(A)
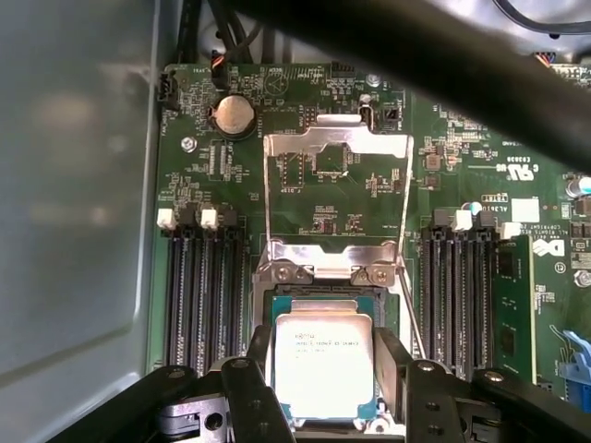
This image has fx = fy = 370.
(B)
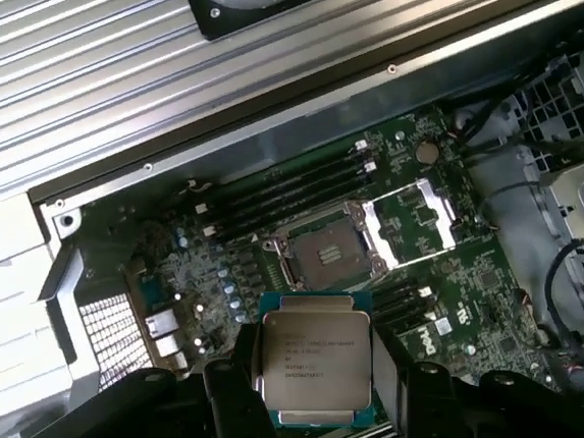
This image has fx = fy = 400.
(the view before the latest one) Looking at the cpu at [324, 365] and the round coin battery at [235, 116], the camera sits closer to the cpu.
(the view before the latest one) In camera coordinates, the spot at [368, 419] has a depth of 0.16 m.
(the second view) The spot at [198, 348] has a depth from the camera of 0.34 m.
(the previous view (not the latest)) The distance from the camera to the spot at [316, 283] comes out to 0.17 m.
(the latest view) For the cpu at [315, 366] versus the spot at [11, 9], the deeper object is the spot at [11, 9].
